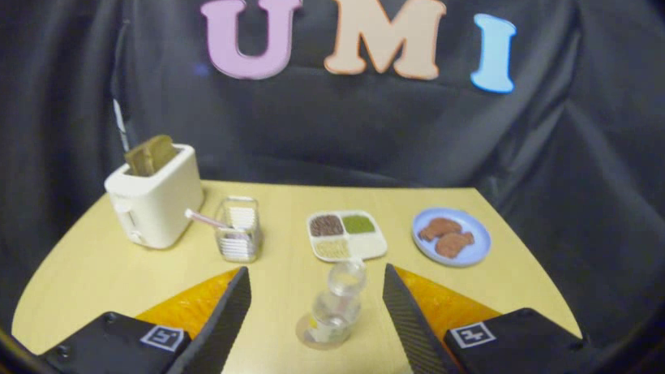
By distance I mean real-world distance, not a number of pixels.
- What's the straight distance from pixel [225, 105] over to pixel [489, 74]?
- Somewhere around 879 millimeters.
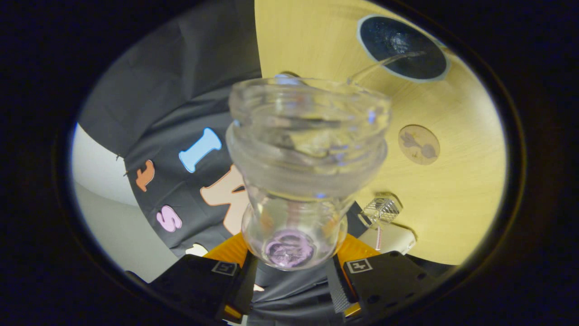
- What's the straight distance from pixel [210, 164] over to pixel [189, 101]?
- Somewhere around 563 millimeters.
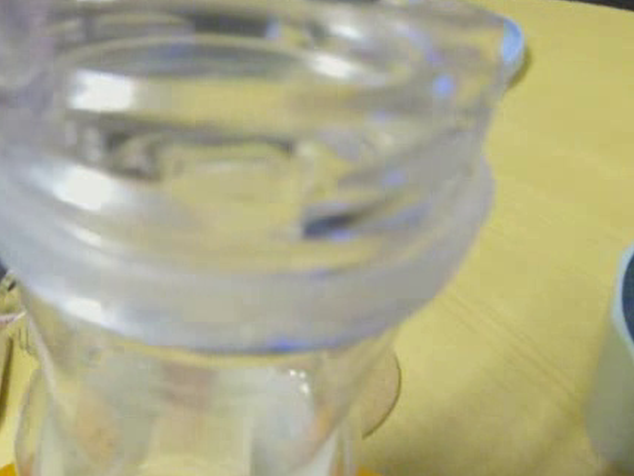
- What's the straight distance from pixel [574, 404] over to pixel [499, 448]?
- Somewhere around 46 millimeters.
